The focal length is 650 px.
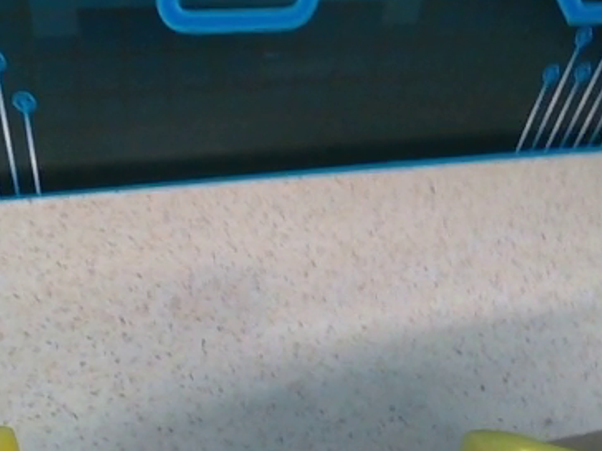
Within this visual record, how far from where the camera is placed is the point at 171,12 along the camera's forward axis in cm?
49.9

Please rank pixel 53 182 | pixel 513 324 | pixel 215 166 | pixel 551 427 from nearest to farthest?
pixel 551 427, pixel 513 324, pixel 53 182, pixel 215 166

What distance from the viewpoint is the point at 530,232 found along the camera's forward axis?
614 mm

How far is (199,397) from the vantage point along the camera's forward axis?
16.97 inches

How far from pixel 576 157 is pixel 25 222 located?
56.2cm

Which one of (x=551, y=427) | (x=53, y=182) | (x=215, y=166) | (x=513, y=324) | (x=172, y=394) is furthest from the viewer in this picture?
(x=215, y=166)

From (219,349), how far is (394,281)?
0.162m

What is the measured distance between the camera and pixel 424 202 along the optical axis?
2.050 ft

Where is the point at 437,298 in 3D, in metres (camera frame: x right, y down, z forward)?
(0.108, 0.059, 0.534)

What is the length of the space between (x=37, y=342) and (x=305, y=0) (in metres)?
0.340

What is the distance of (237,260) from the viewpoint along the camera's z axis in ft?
1.740

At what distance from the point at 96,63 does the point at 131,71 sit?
29 millimetres

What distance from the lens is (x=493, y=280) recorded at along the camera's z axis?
0.561 meters

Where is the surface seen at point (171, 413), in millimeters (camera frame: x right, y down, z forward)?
(-86, 125, 419)

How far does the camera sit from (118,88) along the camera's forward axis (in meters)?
0.527

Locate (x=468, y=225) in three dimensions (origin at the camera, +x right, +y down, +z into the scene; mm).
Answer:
(151, 0, 607)

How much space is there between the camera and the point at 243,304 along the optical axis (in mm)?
497

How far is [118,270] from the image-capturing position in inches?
19.77

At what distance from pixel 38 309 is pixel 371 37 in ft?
1.181

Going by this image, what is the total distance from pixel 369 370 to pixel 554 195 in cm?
30.6

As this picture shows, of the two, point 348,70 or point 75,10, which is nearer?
point 75,10

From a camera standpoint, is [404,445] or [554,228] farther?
[554,228]
